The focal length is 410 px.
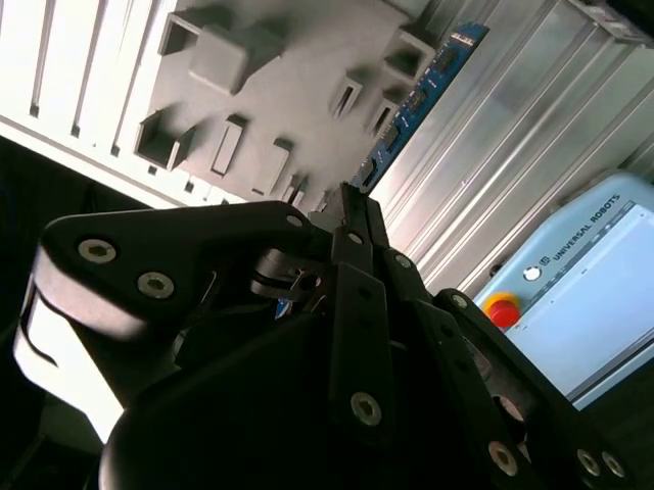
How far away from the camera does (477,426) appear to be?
0.072 m

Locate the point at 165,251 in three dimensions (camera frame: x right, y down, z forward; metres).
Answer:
(-0.033, 0.002, 0.083)

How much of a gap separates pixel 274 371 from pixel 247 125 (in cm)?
33.2

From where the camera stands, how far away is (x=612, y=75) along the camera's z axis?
0.339 metres

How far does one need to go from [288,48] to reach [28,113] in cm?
26.3

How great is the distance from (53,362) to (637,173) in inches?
18.62

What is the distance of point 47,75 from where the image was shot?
1.202ft

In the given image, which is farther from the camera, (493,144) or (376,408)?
(493,144)

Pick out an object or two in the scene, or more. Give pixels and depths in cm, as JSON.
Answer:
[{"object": "ram", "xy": [419, 93], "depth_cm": 16.7}, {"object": "plate", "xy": [295, 61], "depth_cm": 34.3}]

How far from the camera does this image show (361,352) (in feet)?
0.258

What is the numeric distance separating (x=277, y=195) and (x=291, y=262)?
0.300m

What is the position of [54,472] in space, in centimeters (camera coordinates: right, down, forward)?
(-129.6, 110.3, 191.4)

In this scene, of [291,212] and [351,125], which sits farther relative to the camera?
[351,125]

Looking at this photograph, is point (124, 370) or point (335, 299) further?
point (335, 299)

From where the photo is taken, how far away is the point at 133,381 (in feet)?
0.227

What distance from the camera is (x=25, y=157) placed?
1227 millimetres

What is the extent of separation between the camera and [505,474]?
0.065 metres

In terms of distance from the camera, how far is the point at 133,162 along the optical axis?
0.407 m
